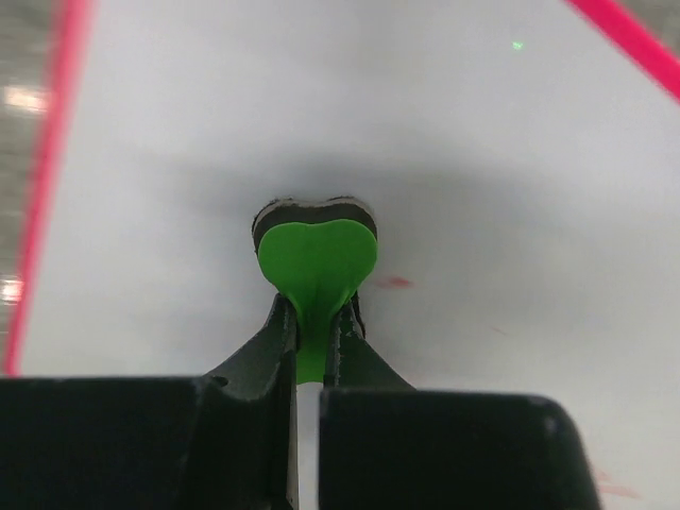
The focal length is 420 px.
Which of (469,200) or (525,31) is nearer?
(525,31)

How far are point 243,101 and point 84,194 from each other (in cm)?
9.1

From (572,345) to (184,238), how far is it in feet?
0.61

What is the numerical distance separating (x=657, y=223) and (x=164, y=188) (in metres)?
0.20

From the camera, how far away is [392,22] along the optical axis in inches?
5.31

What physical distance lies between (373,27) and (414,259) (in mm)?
90

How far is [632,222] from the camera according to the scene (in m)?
0.16

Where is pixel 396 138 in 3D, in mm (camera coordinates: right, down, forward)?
(22, -45, 157)

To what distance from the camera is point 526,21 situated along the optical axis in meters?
0.13

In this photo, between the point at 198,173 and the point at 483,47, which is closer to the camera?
the point at 483,47

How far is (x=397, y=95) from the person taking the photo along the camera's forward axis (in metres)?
0.15

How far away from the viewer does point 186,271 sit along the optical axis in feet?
0.66

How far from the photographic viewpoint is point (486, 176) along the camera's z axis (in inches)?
6.26

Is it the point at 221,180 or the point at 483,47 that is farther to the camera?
the point at 221,180

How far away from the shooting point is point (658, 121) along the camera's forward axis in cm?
13.9

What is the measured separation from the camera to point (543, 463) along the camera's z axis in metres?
0.03

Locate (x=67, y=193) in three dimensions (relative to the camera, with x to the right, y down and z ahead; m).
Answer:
(-0.124, -0.029, 0.189)

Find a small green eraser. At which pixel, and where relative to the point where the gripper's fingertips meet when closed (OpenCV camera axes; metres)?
[317,255], offset (0.000, -0.018, -0.032)
